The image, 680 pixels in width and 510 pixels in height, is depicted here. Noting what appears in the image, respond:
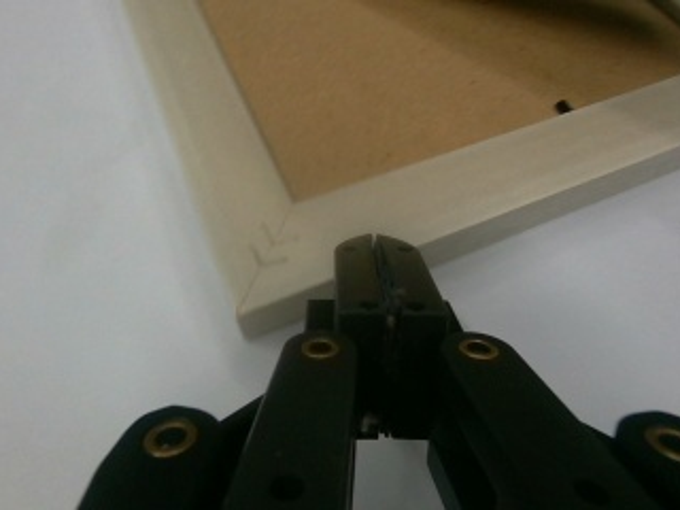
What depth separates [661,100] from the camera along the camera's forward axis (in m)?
0.15

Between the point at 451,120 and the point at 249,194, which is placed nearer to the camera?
the point at 249,194

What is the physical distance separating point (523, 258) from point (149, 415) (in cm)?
11.0

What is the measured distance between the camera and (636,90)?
155 millimetres

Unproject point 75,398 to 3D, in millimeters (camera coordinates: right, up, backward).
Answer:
(-64, -35, -109)

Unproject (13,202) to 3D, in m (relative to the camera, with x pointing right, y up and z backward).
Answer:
(-0.096, 0.015, -0.133)

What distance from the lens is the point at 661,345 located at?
126mm

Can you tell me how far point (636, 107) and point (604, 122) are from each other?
1.5 centimetres

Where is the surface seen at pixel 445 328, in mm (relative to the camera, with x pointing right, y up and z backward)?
(17, -12, -77)

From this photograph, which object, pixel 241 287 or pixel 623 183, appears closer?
pixel 241 287

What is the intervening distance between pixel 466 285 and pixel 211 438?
85mm

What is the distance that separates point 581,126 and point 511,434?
117mm

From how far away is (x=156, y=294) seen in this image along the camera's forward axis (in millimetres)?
123

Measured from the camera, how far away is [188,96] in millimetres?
149

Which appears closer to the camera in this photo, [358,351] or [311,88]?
[358,351]

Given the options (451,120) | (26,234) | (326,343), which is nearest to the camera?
(326,343)

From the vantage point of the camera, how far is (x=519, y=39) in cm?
17.8

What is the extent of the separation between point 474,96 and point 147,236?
11.9 centimetres

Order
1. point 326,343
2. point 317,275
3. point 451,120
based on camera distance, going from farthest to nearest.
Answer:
1. point 451,120
2. point 317,275
3. point 326,343

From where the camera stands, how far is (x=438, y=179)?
0.13m

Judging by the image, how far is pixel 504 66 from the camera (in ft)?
0.56

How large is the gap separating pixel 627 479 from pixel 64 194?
0.15 m

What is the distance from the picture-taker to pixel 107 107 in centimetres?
15.2
